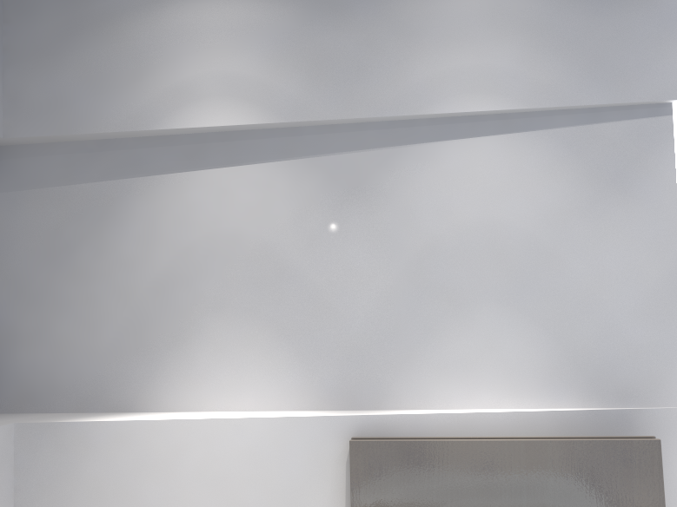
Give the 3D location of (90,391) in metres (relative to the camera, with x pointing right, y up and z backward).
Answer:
(-0.99, -0.55, -3.03)

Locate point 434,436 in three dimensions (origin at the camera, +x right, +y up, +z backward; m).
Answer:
(0.34, -0.65, -2.75)

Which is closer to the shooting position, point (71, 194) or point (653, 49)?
point (653, 49)

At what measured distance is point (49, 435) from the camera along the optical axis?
9.08 ft

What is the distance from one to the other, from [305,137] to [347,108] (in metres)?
0.20

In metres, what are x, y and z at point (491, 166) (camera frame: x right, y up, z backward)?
(0.57, 0.33, -2.91)

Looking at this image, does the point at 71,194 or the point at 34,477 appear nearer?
the point at 34,477

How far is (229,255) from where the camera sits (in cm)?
301

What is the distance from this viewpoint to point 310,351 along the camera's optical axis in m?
2.94

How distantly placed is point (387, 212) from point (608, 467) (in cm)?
118

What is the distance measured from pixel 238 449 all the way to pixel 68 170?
52.4 inches

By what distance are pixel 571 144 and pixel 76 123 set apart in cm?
190

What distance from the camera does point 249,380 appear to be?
296 centimetres

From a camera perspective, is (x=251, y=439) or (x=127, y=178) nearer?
(x=251, y=439)

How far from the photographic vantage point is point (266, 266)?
9.79 feet

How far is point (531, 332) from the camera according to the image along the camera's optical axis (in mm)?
2840

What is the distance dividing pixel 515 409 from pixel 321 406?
719 mm

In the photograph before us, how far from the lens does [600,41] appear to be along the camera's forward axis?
2855 millimetres

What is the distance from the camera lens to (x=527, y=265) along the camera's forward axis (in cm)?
286

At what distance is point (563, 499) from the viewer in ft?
8.41

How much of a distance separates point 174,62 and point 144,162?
0.41 meters
